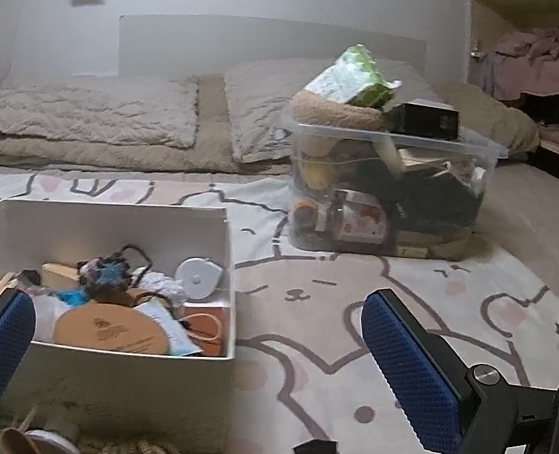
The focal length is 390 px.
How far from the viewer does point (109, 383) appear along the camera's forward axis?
0.762 ft

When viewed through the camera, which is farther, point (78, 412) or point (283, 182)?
point (283, 182)

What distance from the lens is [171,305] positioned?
387 millimetres

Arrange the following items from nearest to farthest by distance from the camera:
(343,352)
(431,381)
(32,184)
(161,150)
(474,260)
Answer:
(431,381)
(343,352)
(474,260)
(32,184)
(161,150)

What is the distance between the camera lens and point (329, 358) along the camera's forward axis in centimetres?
40.6

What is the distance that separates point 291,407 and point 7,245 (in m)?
0.412

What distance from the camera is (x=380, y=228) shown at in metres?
0.610

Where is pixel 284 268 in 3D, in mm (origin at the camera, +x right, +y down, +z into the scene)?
(8, 62, 578)

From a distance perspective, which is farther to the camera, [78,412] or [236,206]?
[236,206]

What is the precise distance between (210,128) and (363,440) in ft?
2.945

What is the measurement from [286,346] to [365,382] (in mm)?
99

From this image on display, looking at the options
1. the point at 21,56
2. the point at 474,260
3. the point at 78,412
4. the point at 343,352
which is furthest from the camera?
the point at 21,56

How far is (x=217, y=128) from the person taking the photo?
3.347 ft

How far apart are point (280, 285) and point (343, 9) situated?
1.140m

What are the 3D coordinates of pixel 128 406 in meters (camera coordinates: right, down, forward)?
(-0.102, 0.134, 0.243)

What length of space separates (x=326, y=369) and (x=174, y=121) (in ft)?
2.510

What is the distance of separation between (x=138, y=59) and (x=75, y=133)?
18.73 inches

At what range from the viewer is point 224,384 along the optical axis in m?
0.243

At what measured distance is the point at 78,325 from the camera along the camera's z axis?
0.282 m

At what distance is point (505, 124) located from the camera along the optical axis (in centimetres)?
107.7

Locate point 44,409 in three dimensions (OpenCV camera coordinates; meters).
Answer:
(-0.174, 0.152, 0.240)

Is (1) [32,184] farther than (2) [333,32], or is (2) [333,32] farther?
(2) [333,32]

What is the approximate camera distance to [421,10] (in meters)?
1.288
